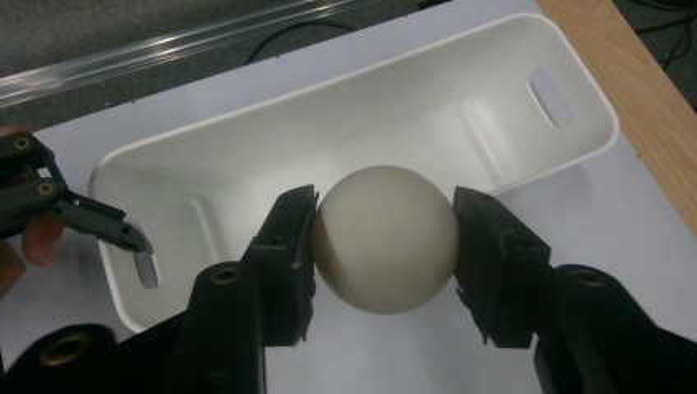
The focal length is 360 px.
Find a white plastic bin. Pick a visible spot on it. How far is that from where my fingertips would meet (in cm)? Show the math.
Where the fingertips would meet: at (375, 224), depth ~ 11.2 cm
White plastic bin: at (444, 112), depth ~ 29.7 cm
Ahead = object depth - fingertip depth = 29.7 - 11.2 = 18.5 cm
Right of the fingertips ~ 7.2 cm
Down from the fingertips ~ -8.0 cm
Distance = sqrt(ahead**2 + right**2 + down**2) = sqrt(18.5**2 + 7.2**2 + (-8.0)**2) = 21.4 cm
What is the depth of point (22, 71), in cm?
124.2
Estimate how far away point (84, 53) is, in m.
1.264
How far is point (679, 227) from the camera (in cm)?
28.1
